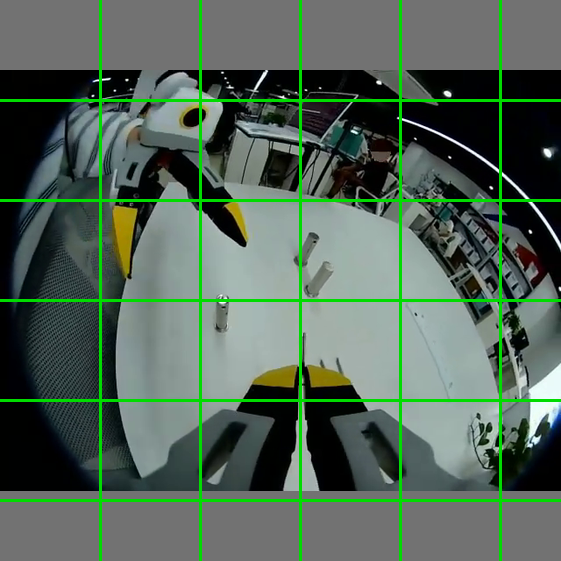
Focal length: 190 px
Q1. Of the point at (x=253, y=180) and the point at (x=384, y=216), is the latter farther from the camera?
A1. Yes.

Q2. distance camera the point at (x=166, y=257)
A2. Around 0.248 meters.

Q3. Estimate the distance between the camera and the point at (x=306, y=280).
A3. Around 0.324 meters.

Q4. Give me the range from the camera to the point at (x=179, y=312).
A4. Around 0.208 meters.

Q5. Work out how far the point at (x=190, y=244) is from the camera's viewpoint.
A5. Around 0.281 meters.

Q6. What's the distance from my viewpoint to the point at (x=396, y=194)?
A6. Around 2.708 meters.

